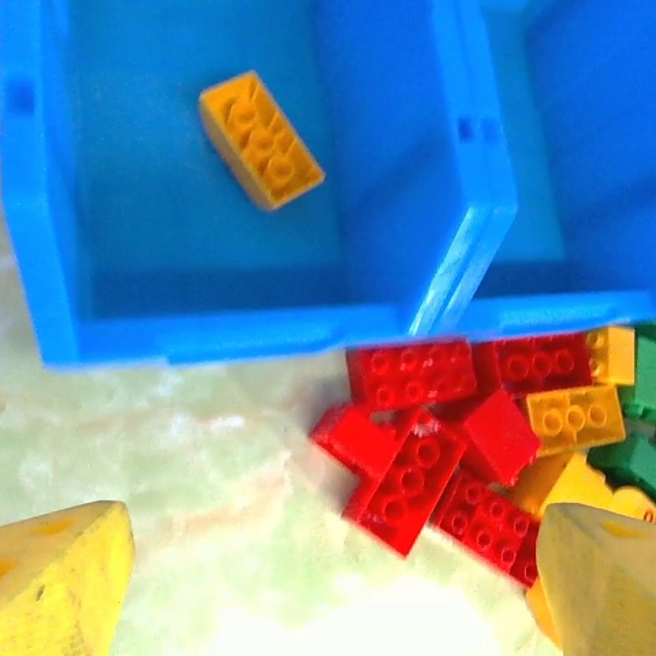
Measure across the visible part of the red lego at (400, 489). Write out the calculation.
Actual size ≈ 6.3 cm
Edges: (373, 535), (441, 422)
Apparent size = √((441 - 373)² + (535 - 422)²) = 132 px
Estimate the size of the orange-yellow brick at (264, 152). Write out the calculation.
Actual size ≈ 6.5 cm
Edges: (219, 85), (295, 197)
Apparent size = √((295 - 219)² + (197 - 85)²) = 135 px
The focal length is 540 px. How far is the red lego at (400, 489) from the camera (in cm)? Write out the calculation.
Distance = focal length × actual size / apparent size = 540 × 6.3 / 132 = 25.8 cm
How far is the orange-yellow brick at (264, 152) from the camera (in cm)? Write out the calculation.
Distance = focal length × actual size / apparent size = 540 × 6.5 / 135 = 26.0 cm
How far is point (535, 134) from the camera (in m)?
0.350
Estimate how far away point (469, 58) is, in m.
0.199
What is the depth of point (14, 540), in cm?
7.2
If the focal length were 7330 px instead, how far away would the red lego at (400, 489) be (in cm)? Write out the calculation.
Distance = focal length × actual size / apparent size = 7330 × 6.3 / 132 = 349.8 cm
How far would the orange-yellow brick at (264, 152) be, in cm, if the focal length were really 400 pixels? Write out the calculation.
Distance = focal length × actual size / apparent size = 400 × 6.5 / 135 = 19.3 cm
